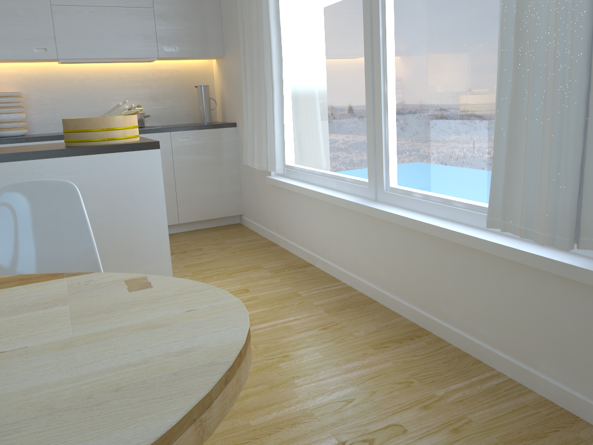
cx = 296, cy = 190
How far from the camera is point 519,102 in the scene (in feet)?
5.57

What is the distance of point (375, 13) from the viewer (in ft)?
8.65

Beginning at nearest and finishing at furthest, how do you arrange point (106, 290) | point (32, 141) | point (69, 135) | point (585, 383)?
point (106, 290), point (585, 383), point (69, 135), point (32, 141)

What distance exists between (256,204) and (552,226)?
10.0 feet

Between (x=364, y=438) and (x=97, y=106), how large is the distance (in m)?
3.93

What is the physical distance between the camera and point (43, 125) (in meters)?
4.50

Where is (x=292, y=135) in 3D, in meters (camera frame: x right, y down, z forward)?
(-0.03, -0.40, 3.81)

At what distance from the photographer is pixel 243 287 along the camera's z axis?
3.17 metres

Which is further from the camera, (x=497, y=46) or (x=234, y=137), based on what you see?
(x=234, y=137)

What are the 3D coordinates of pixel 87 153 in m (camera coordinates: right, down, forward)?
(-1.01, -0.17, 2.47)

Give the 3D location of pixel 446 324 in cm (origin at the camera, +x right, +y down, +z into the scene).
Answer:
(68, 61, 234)

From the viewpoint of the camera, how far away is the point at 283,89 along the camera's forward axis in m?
3.86

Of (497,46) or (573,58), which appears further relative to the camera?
(497,46)

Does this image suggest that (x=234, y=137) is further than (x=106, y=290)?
Yes

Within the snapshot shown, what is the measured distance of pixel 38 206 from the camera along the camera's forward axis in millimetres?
1708

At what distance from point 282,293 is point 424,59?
1530mm

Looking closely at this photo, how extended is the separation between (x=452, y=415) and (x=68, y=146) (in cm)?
213

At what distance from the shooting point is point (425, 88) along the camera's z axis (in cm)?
241

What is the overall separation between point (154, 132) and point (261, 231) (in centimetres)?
123

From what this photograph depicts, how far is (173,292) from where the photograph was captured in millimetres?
1093

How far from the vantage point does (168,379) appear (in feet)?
2.44

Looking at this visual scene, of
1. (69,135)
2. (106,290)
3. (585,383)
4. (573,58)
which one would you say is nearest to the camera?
(106,290)

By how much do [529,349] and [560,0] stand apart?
1.23 meters
